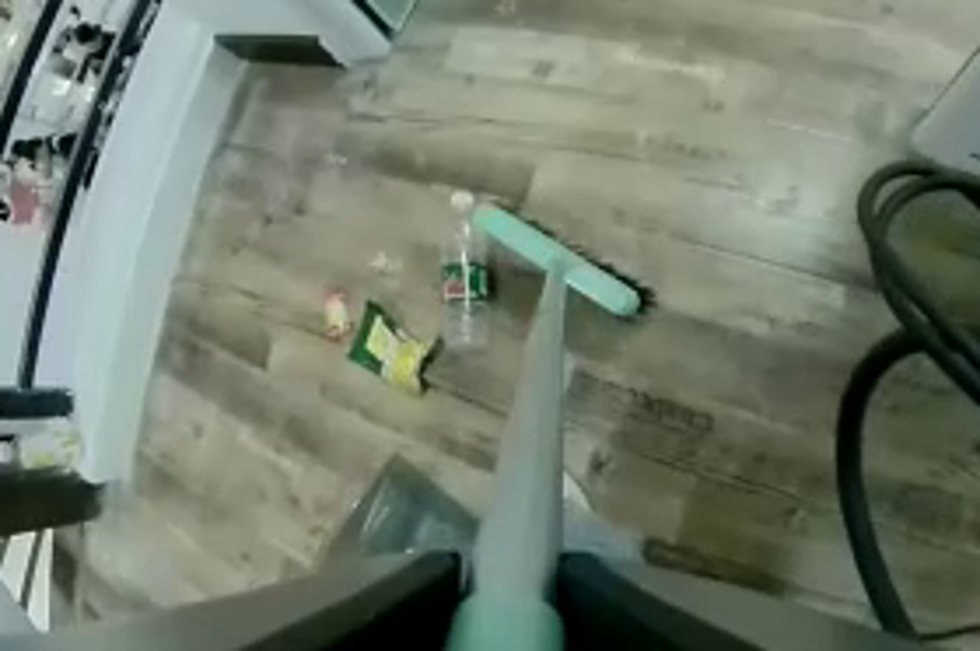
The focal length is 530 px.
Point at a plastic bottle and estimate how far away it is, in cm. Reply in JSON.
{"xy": [463, 274], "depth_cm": 78.7}
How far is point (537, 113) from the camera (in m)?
0.856
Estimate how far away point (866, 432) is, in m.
0.651
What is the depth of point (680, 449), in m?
0.726
